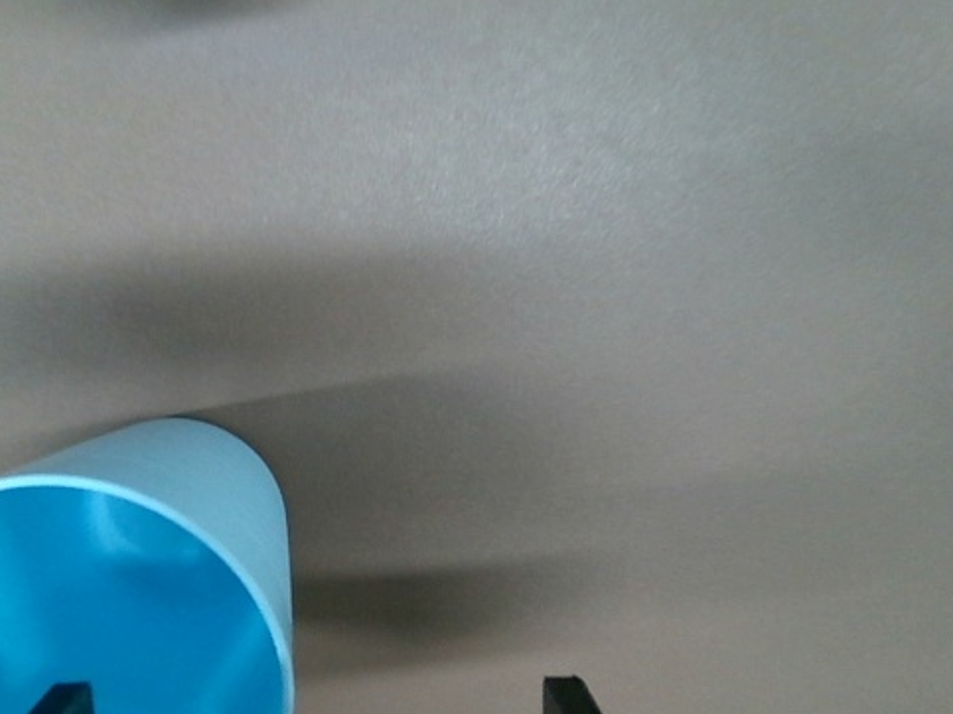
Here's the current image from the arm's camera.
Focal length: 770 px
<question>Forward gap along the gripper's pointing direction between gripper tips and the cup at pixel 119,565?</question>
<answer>Around 4.6 cm</answer>
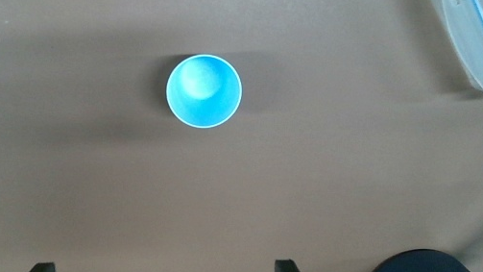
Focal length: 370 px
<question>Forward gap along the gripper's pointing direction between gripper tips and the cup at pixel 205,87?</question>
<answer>Around 29.7 cm</answer>
